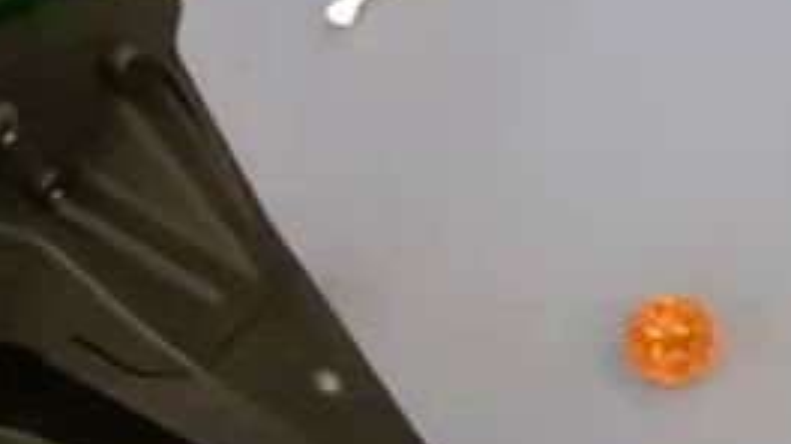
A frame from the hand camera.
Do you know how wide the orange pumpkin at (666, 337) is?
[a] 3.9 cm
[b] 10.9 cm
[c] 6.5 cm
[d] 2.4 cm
[d] 2.4 cm
